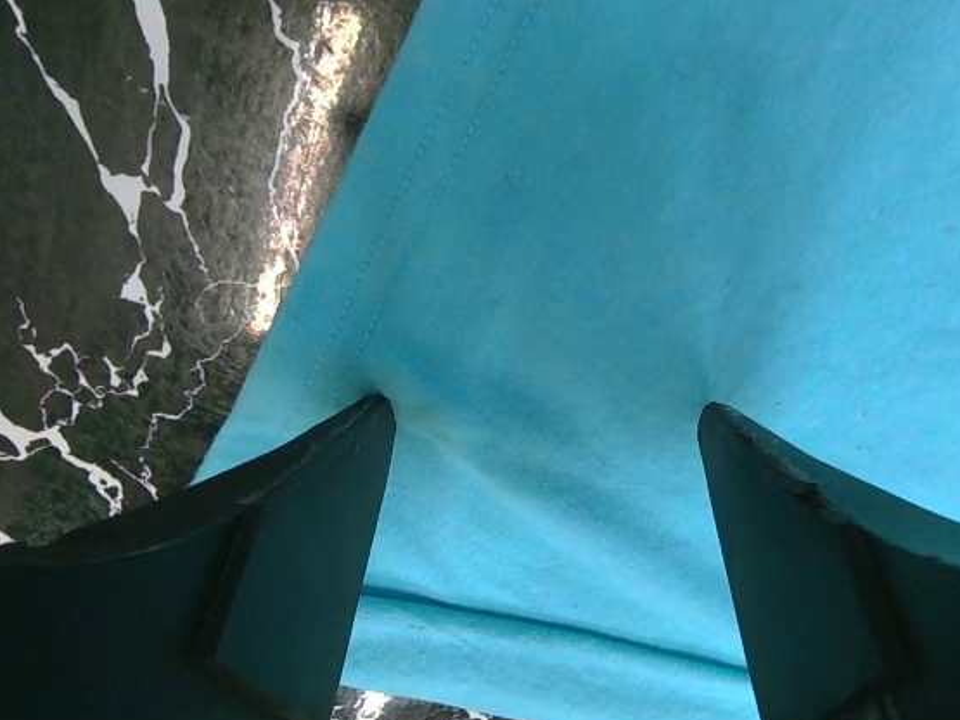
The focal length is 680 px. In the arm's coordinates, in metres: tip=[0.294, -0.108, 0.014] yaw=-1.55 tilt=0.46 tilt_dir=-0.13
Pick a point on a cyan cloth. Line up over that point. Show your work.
Cyan cloth: pixel (770, 167)
Where the gripper would land: (542, 411)
Error right in the image: about 0.045 m
Error up in the image: about 0.056 m
Image right, in the arm's axes = (cos(yaw), sin(yaw)) = (cos(-1.55), sin(-1.55)) = (0.021, -1.000)
Image up, in the arm's axes = (-sin(yaw), cos(yaw)) = (1.000, 0.021)
Move = error right * image right + error up * image up = 0.045 * (0.021, -1.000) + 0.056 * (1.000, 0.021) = (0.057, -0.044) m
Goal = tip + move = (0.294, -0.108) + (0.057, -0.044) = (0.351, -0.152) m
Length of the move = sqrt(0.057^2 + (-0.044)^2) = 0.072 m
Already lined up (within 0.02 m)? 0.072 >= 0.02, so no
